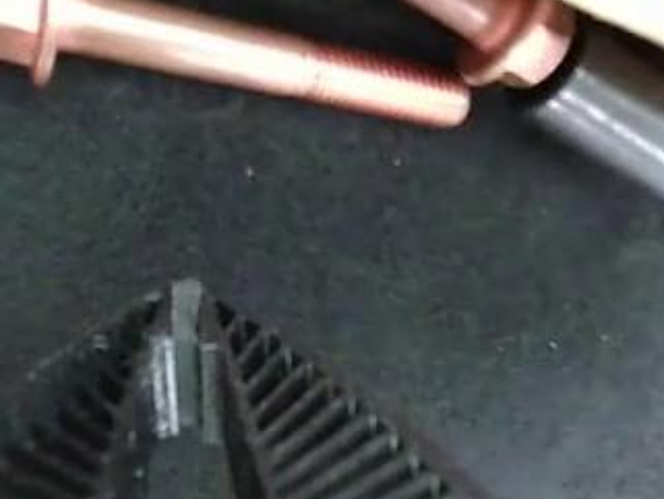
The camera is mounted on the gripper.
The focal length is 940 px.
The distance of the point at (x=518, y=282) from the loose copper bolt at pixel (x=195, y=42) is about 0.070 m.
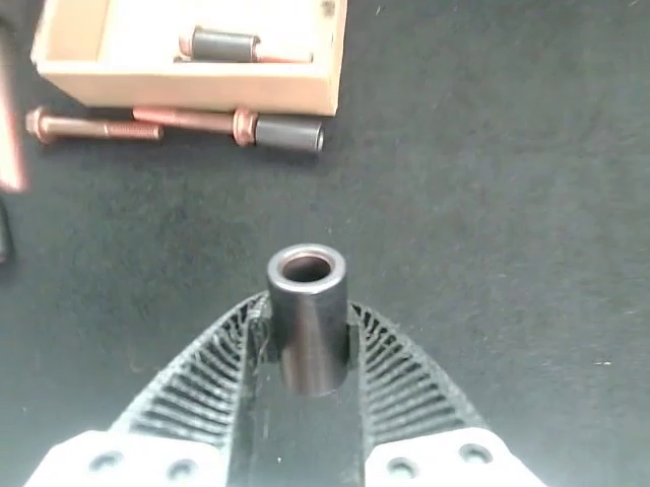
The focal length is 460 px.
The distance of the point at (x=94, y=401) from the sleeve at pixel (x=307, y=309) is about 0.186 m.
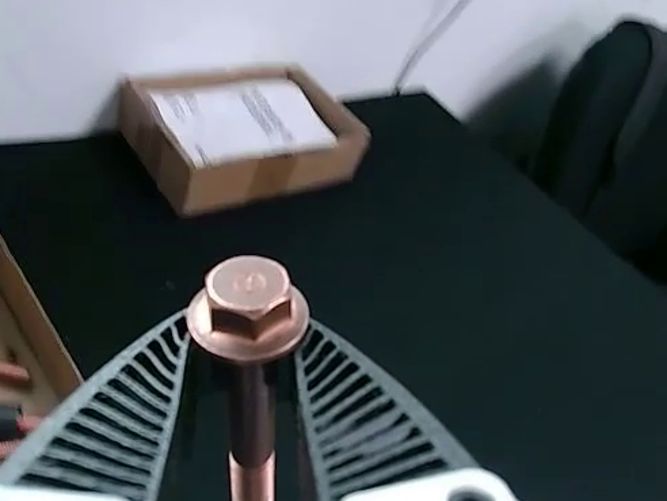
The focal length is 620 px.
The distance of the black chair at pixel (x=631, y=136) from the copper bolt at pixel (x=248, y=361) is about 1.085 m.
